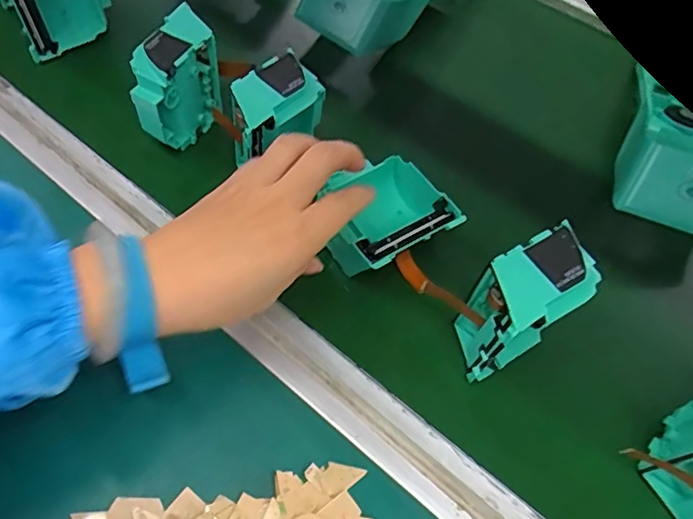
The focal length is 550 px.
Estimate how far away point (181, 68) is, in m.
0.385
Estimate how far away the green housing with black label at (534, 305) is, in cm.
31.7
